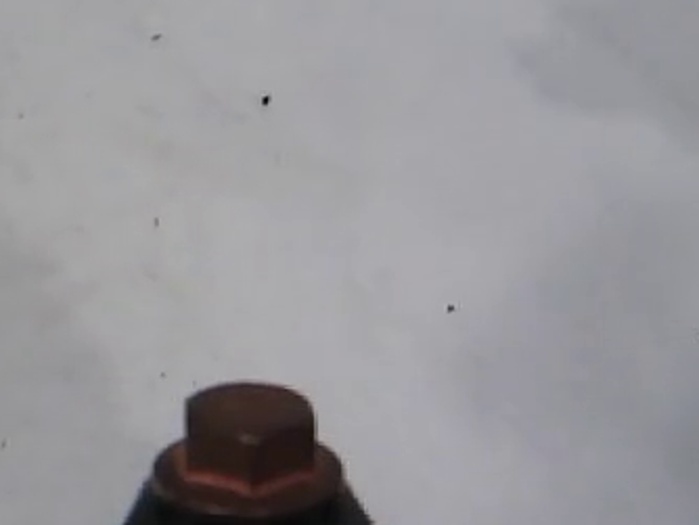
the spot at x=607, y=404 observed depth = 33 cm
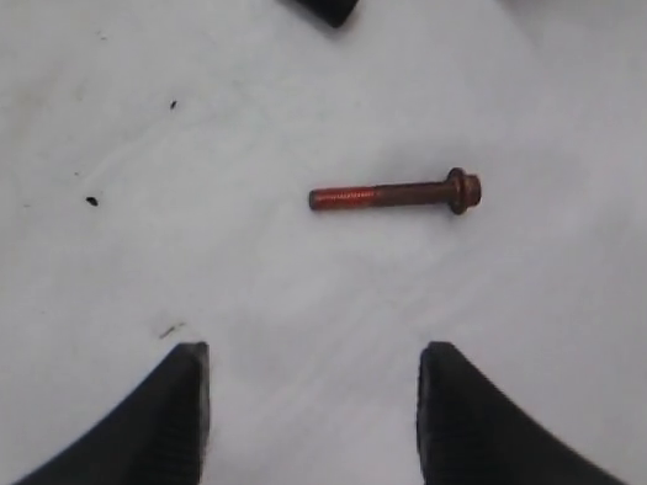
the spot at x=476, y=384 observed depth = 9 cm
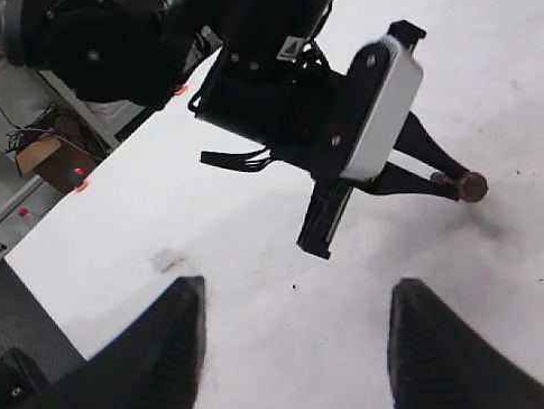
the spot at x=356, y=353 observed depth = 35 cm
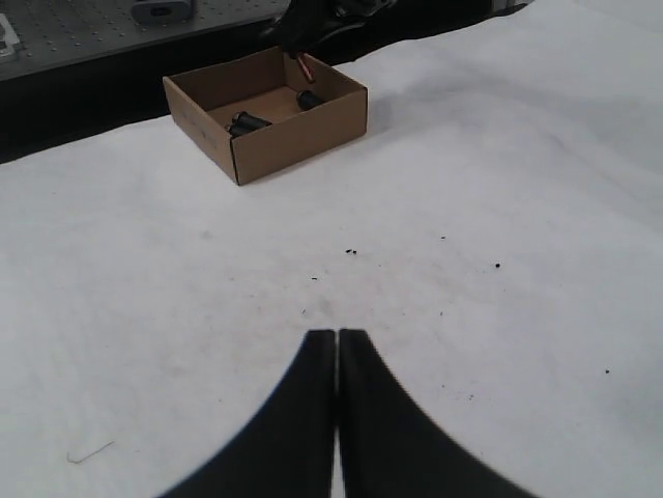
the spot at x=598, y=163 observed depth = 46 cm
